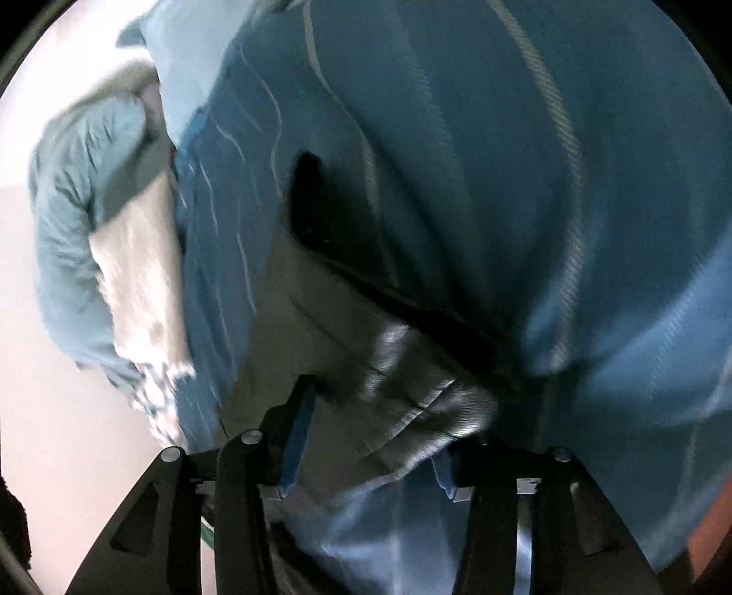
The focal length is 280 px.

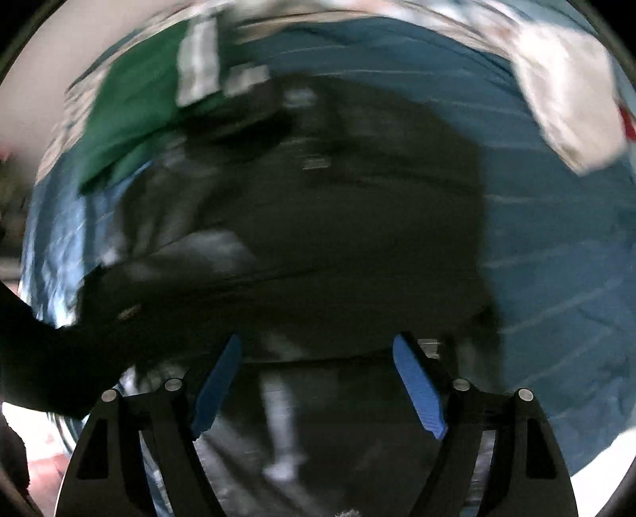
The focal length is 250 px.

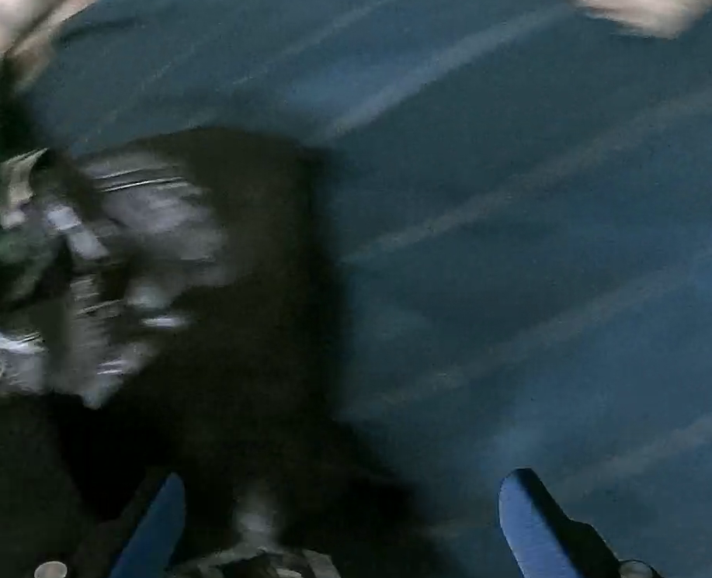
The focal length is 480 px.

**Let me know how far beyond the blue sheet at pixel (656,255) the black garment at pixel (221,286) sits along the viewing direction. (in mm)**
68 mm

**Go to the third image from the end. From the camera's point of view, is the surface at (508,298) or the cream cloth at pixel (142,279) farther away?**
the cream cloth at pixel (142,279)

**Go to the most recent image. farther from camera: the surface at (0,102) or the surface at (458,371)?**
the surface at (0,102)

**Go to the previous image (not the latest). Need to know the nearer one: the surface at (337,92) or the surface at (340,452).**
the surface at (340,452)

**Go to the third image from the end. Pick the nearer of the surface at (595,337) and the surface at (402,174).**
the surface at (595,337)

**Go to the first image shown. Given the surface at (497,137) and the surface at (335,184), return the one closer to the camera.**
the surface at (497,137)

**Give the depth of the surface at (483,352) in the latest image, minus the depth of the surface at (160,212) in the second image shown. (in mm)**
-24 mm

